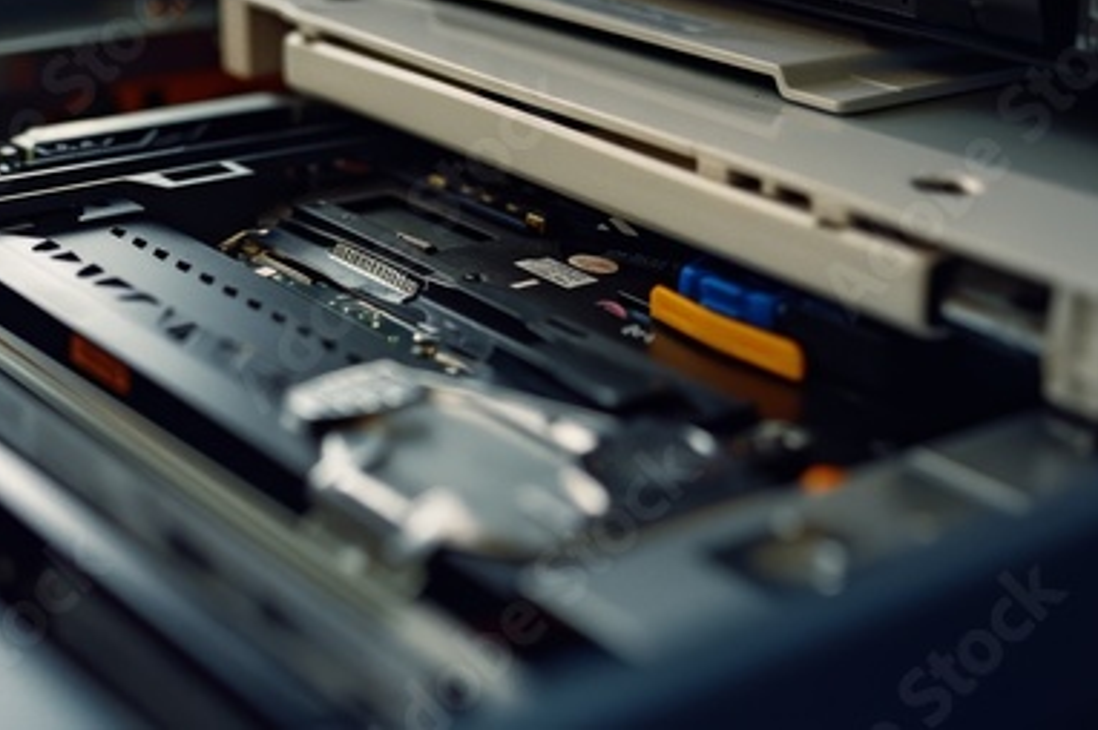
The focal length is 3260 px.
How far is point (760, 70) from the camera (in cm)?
83.9
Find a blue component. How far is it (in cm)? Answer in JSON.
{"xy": [731, 297], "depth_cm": 79.4}
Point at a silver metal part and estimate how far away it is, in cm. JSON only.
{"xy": [449, 464], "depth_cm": 70.6}
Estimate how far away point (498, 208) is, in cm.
88.9
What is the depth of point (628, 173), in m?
0.815
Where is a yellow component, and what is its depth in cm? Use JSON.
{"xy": [728, 334], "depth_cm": 78.7}
